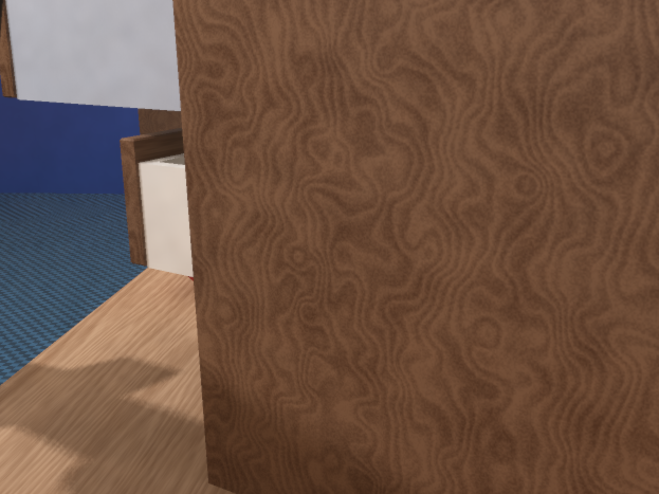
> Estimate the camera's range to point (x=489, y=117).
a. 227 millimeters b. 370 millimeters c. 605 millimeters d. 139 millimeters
b. 370 millimeters
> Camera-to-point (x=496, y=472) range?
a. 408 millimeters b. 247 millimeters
a. 408 millimeters
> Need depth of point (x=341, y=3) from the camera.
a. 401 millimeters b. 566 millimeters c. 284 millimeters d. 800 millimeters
a. 401 millimeters
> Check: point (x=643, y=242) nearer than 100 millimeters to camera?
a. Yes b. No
b. No
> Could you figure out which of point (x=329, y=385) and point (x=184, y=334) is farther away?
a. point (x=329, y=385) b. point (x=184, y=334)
b. point (x=184, y=334)
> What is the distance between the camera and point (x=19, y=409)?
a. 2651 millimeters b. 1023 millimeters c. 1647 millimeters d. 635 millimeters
d. 635 millimeters
